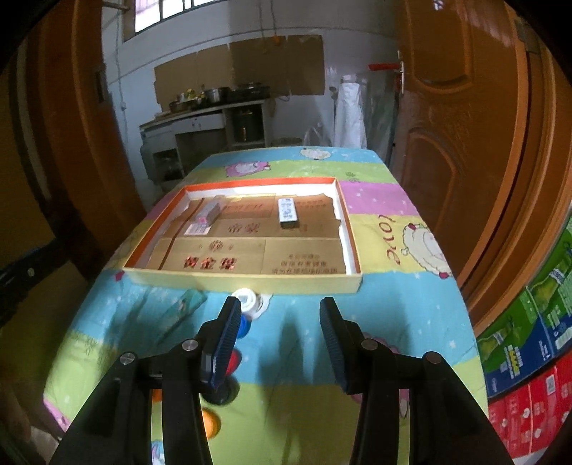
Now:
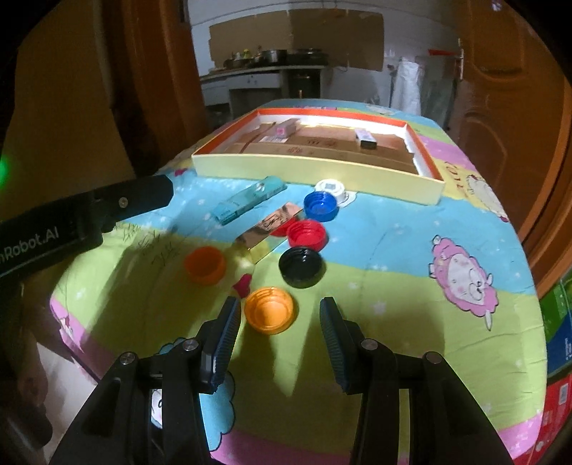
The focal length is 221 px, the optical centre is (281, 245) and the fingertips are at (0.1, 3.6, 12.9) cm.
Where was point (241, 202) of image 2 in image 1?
[169, 324]
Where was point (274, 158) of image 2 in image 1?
[189, 276]
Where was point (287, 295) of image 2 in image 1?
[209, 414]
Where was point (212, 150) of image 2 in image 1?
[139, 258]
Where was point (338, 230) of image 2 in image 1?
[250, 347]
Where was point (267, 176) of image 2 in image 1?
[188, 289]
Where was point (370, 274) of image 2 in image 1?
[277, 391]
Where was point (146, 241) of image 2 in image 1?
[104, 356]
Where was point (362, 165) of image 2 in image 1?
[271, 277]
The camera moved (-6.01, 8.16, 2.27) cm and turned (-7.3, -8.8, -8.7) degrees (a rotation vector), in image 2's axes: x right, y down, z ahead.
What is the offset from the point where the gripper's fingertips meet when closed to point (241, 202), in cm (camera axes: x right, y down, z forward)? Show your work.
Match in image 1: (169, 324)
Lens distortion: too large to triangulate
Estimated depth ≈ 20.8 cm
Right of the camera = (x − centre x) × depth / focal length = (241 − 281) × 20.8 / 221 = -3.8 cm
Down from the camera = (y − centre y) × depth / focal length = (202 − 245) × 20.8 / 221 = -4.0 cm
Offset = (right, down, depth) − fingertips = (-3.8, -4.0, 20.8) − (0.1, 3.6, 12.9) = (-3.9, -7.6, 7.9) cm
Would closing now pinch that exact spot? no
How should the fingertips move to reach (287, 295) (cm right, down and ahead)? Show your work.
Match in image 1: (209, 414)
Lens distortion: too large to triangulate
Estimated depth ≈ 13.8 cm
Right of the camera = (x − centre x) × depth / focal length = (287 − 281) × 13.8 / 221 = 0.4 cm
Down from the camera = (y − centre y) × depth / focal length = (295 − 245) × 13.8 / 221 = 3.1 cm
Offset = (right, down, depth) − fingertips = (0.4, 3.1, 13.8) − (0.1, 3.6, 12.9) = (0.3, -0.5, 0.9) cm
Would closing now pinch that exact spot? maybe
